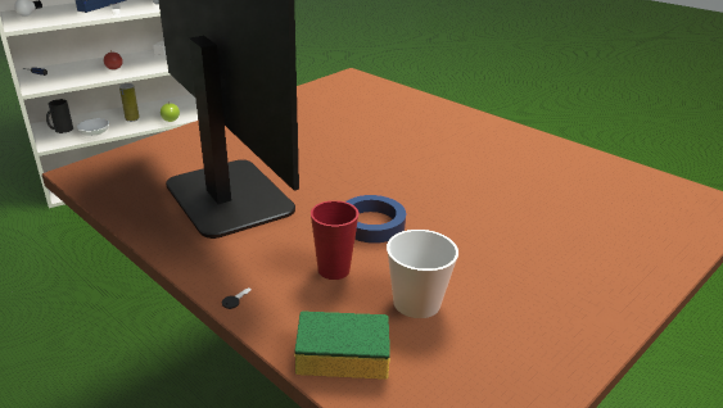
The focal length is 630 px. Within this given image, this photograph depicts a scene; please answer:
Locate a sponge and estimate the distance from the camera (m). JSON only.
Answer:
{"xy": [343, 345], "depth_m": 0.732}

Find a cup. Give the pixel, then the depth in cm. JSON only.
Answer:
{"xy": [334, 238], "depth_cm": 85.3}

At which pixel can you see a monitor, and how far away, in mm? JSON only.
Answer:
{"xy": [233, 57], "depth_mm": 881}

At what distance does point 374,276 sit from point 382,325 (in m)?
0.153

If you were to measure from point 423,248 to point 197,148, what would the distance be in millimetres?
593

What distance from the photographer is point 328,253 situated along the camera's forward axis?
87.1 cm

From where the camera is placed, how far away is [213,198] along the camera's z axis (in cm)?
105.9

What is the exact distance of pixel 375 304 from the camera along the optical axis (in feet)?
2.815

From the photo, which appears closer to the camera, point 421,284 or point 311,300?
point 421,284

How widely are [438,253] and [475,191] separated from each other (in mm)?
304

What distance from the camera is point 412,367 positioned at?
76.2cm

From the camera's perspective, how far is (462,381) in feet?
2.448

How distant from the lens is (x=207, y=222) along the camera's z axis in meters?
0.999

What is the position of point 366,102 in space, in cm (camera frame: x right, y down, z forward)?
(1.1, -23.7, 147.4)

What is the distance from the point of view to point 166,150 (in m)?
1.236

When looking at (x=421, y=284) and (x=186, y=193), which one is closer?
(x=421, y=284)

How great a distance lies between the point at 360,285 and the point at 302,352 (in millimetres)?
193

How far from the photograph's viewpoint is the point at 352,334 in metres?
0.749

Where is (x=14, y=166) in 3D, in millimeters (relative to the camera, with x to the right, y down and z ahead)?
(-1397, -153, 2426)
